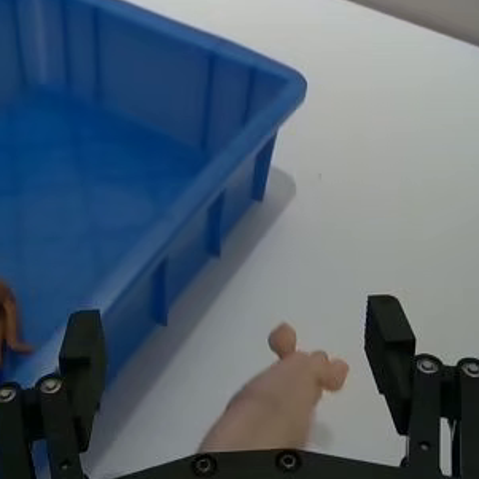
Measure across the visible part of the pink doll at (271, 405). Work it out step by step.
Actual span ≈ 2.7 cm
Edges: (243, 387), (311, 431)
Span in the image = √((311 − 243)² + (431 − 387)²) = 81 px
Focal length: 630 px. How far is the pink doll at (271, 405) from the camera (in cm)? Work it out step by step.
Distance = focal length × actual span ÷ span in the image = 630 × 2.7 ÷ 81 = 21.0 cm
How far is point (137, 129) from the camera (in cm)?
37.0
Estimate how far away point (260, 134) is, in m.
0.27
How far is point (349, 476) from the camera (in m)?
0.11
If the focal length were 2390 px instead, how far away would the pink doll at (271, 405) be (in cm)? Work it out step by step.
Distance = focal length × actual span ÷ span in the image = 2390 × 2.7 ÷ 81 = 79.7 cm
